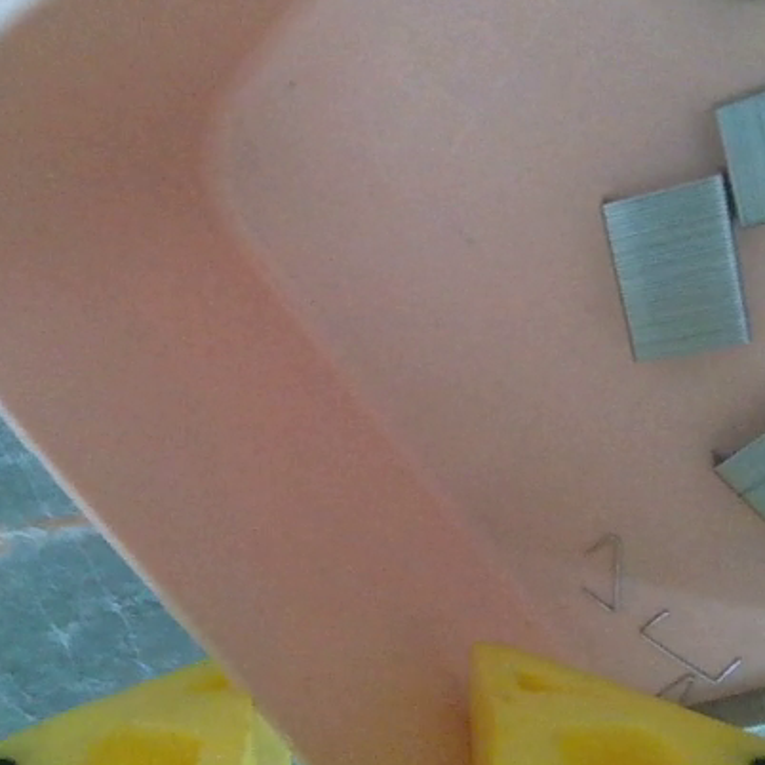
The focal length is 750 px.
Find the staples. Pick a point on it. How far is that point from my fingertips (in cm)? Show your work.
Where the fingertips would meet: pixel (383, 678), depth ≈ 9.3 cm
Staples: pixel (674, 267), depth ≈ 8.2 cm
Forward = object depth - fingertip depth = 8.2 - 9.3 = -1.1 cm
Right of the fingertips ≈ 3.2 cm
Down from the fingertips ≈ -5.0 cm
Distance = √(forward² + right² + down²) = √((-1.1)² + 3.2² + (-5.0)²) = 6.0 cm
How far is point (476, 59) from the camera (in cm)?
8.4
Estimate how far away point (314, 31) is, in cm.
8.9
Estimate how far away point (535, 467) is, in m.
0.101
